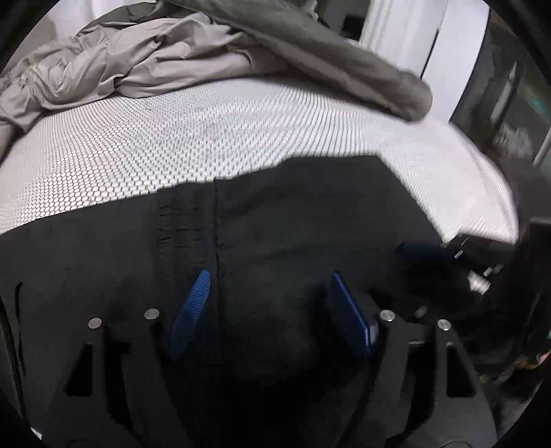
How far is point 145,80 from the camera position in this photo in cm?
35.1

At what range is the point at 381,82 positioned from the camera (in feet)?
1.339

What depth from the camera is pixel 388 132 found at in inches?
16.86

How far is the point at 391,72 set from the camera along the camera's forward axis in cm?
39.7

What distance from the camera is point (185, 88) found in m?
0.410

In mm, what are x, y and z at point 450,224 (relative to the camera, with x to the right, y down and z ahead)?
(331, 1, 290)

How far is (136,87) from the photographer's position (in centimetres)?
35.4

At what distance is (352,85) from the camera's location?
42.7cm

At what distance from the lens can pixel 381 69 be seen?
39.0 centimetres

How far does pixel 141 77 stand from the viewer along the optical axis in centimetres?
34.1
